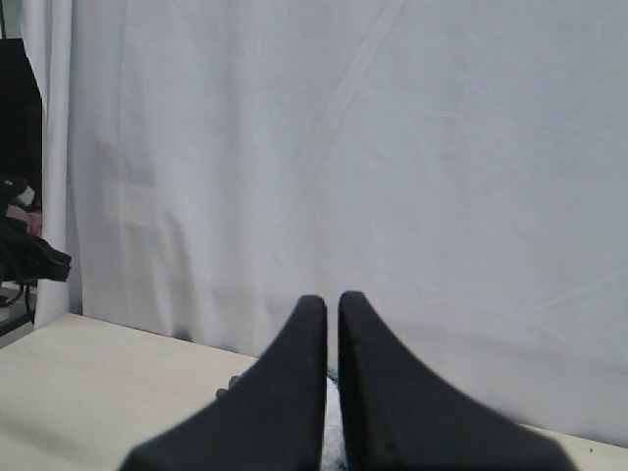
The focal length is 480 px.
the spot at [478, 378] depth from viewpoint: 74 centimetres.
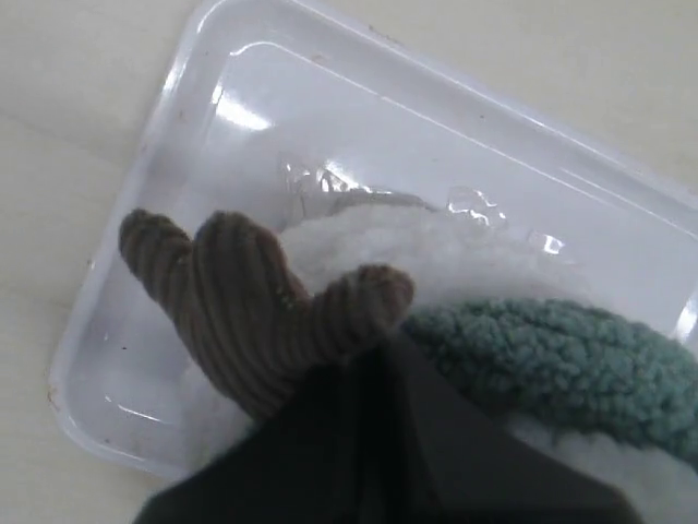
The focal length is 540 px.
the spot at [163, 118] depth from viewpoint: 21 centimetres.
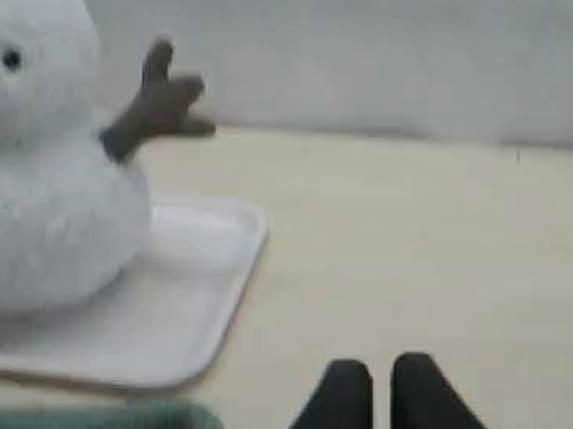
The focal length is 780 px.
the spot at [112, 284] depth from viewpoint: 49 centimetres.
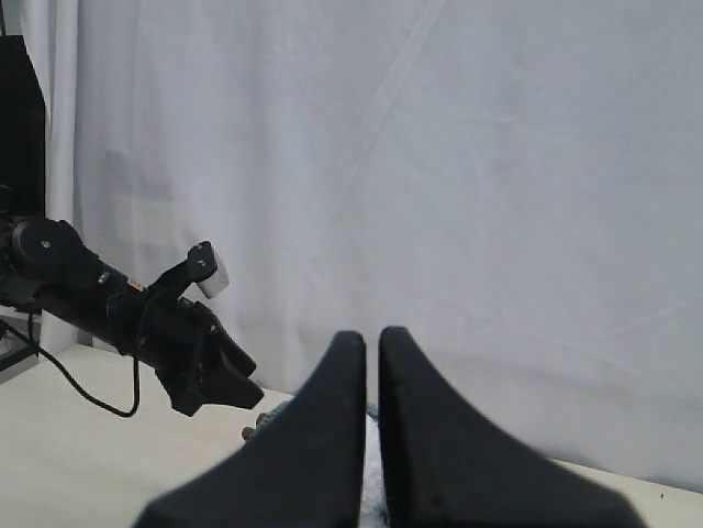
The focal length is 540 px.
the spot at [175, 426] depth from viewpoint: 76 centimetres.
